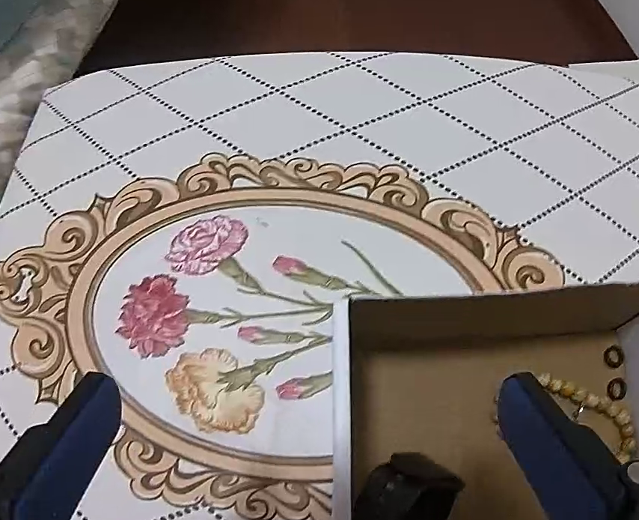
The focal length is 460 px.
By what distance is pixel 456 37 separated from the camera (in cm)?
99.6

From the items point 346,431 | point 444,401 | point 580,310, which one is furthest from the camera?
point 444,401

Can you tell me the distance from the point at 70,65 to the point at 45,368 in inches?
13.07

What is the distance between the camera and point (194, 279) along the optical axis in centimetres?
25.8

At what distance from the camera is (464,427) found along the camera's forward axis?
0.717ft

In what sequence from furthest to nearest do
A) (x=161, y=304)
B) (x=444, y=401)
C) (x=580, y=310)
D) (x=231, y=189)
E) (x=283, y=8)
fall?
1. (x=283, y=8)
2. (x=231, y=189)
3. (x=161, y=304)
4. (x=444, y=401)
5. (x=580, y=310)

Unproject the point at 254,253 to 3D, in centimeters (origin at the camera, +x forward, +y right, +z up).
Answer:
(26.4, -3.7, 0.4)

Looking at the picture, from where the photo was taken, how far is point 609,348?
0.230 m

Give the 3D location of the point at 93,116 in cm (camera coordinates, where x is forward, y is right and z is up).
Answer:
(31.4, -17.6, 11.0)

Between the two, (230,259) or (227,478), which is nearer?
(227,478)

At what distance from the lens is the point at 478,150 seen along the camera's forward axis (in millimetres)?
294

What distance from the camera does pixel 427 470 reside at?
0.514ft

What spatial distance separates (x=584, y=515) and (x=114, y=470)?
0.738 ft

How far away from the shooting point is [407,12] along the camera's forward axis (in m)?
1.035

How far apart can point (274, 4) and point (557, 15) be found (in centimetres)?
81.3

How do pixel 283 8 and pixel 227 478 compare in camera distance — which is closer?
pixel 227 478

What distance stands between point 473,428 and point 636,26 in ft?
3.819

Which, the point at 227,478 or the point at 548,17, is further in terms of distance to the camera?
the point at 548,17

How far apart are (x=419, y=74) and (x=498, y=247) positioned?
0.151m

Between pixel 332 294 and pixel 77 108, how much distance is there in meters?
0.255

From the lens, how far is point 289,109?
310mm

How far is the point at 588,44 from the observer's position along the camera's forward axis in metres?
1.013

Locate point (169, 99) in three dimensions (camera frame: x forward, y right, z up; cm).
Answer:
(31.8, -11.3, 12.1)
